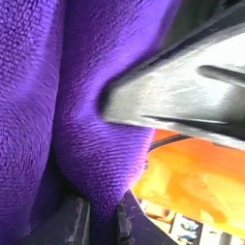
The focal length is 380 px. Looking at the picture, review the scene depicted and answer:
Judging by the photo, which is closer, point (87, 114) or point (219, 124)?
point (87, 114)

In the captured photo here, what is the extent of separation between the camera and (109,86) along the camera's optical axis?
0.12 m

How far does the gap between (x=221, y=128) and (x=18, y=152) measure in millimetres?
83

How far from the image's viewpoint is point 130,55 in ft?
0.40

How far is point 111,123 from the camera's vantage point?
0.421ft

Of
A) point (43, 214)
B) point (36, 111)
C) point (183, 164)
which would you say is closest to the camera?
point (36, 111)

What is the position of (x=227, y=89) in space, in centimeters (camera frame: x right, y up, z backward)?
(3.9, 1.2, -14.5)

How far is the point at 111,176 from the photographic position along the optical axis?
0.400 ft

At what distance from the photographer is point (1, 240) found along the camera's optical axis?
0.336 ft

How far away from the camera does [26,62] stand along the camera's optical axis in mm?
97

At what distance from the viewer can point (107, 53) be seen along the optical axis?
119 millimetres

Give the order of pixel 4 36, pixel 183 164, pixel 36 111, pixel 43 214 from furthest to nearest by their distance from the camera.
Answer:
pixel 183 164
pixel 43 214
pixel 36 111
pixel 4 36

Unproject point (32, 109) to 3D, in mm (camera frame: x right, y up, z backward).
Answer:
(-25, 3, -106)

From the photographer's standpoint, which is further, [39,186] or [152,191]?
[152,191]

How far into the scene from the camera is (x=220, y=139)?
0.480 ft

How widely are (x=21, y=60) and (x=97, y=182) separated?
1.86 inches

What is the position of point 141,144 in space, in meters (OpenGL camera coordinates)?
(0.007, -0.008, -0.132)

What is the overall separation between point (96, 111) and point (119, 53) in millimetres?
20

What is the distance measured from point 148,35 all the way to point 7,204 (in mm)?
68

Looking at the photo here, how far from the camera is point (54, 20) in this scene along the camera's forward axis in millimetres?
109

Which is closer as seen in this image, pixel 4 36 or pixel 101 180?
pixel 4 36

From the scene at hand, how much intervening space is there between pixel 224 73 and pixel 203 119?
2.0cm
